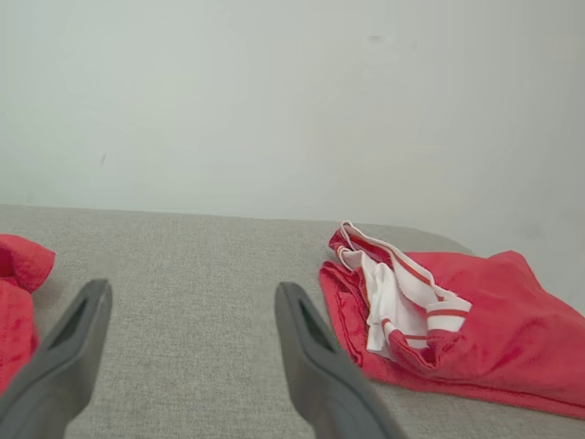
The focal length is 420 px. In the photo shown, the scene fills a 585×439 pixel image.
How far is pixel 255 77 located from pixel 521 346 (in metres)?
0.44

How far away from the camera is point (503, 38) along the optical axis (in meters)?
0.63

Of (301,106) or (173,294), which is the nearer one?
(173,294)

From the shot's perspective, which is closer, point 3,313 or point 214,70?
point 3,313

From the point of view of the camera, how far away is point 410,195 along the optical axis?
0.70 meters

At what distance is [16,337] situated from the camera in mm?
180

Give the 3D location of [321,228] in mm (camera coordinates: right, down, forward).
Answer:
(28, 9, 449)

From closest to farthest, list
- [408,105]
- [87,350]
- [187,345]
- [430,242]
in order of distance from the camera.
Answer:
[87,350]
[187,345]
[430,242]
[408,105]

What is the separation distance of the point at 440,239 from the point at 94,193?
1.526 ft

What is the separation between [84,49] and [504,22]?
0.55 meters

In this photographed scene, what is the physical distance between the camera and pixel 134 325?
0.815 ft

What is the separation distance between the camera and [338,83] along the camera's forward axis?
604 mm

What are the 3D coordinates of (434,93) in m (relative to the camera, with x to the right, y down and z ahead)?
(0.191, -0.173, 0.640)

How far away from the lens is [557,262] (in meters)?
0.83

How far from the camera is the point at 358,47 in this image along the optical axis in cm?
59.0

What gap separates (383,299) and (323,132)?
0.39 meters

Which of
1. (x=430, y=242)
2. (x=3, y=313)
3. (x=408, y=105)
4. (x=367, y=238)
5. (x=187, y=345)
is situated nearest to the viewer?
(x=3, y=313)

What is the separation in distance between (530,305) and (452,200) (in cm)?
42.5

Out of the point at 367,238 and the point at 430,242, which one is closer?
the point at 367,238

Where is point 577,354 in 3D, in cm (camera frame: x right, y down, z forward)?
(17.2, 8.3, 29.2)

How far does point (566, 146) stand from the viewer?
721 millimetres

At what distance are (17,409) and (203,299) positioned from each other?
0.23 meters

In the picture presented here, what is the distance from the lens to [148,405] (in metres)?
0.20
